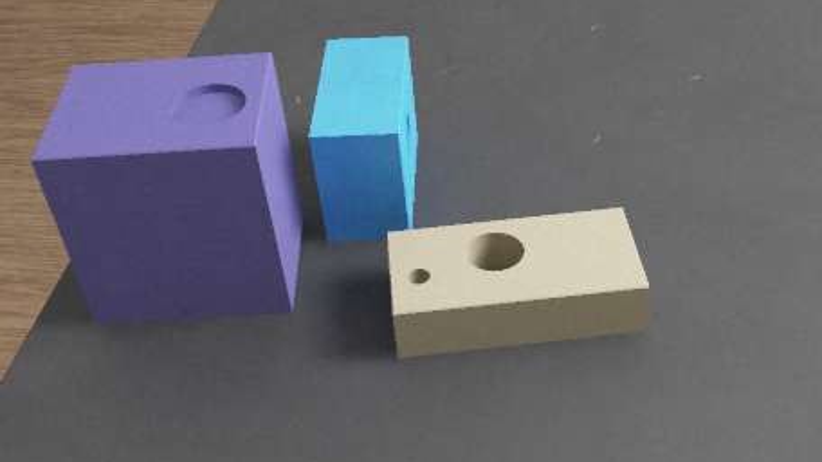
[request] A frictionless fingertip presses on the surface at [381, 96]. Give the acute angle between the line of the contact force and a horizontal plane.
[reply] 90 deg
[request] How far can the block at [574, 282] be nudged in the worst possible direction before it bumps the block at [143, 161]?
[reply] 3.4 centimeters
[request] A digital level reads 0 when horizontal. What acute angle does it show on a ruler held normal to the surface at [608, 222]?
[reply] 90 deg
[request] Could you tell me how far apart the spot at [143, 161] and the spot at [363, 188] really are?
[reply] 8.3 centimeters
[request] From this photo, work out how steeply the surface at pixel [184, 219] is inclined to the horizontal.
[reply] 90 deg
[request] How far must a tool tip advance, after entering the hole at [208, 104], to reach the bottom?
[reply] 0.3 centimeters
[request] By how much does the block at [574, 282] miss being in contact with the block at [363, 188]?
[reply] 1.9 centimeters
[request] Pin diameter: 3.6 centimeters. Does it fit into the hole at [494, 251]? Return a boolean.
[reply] false
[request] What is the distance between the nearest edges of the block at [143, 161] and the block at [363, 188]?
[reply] 1.0 centimeters
